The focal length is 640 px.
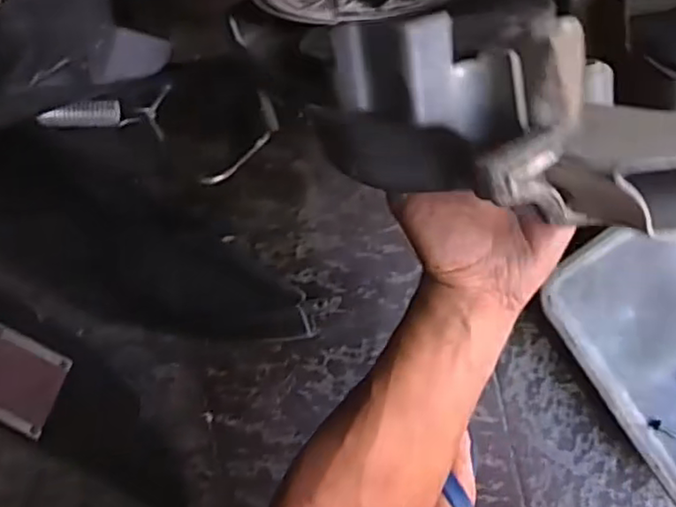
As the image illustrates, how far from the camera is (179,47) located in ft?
2.029

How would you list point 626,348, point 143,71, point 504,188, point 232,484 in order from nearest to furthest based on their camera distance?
point 504,188 < point 143,71 < point 626,348 < point 232,484

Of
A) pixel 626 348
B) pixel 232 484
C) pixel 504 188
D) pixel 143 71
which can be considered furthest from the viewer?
pixel 232 484

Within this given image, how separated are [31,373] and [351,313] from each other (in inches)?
12.81

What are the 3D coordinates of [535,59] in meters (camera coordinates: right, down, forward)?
(0.078, -0.076, 0.246)

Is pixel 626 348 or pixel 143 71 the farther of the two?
pixel 626 348

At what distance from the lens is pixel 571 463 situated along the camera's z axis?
62.3 cm

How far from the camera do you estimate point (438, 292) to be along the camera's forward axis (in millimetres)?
382

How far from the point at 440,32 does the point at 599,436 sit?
0.509 m

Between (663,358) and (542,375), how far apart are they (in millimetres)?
117

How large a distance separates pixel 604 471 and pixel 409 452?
13.01 inches

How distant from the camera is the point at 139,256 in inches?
25.46

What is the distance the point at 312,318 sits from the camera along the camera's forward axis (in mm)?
645

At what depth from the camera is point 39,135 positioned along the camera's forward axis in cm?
60.1

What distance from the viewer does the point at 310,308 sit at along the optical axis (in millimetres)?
645

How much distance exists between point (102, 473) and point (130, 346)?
147 mm

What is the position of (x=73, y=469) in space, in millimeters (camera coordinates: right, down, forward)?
(-286, 236, 731)

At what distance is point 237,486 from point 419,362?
36.9cm

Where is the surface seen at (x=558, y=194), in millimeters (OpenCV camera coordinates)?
(93, -25, 263)

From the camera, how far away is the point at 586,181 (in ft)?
0.829

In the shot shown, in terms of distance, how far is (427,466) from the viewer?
395 millimetres

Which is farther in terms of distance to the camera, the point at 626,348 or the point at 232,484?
the point at 232,484
